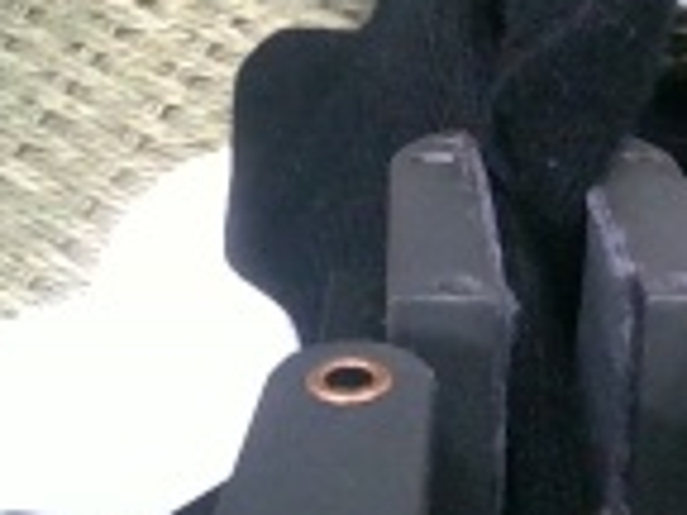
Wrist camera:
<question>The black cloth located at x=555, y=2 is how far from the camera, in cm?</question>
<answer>11.2 cm</answer>
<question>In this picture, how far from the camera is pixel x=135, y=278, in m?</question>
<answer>0.231 m</answer>
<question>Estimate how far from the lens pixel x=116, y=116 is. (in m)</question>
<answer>0.253 m</answer>
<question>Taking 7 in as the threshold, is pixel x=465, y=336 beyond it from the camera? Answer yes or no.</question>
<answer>No</answer>
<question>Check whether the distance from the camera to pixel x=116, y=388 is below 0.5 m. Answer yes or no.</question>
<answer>Yes</answer>
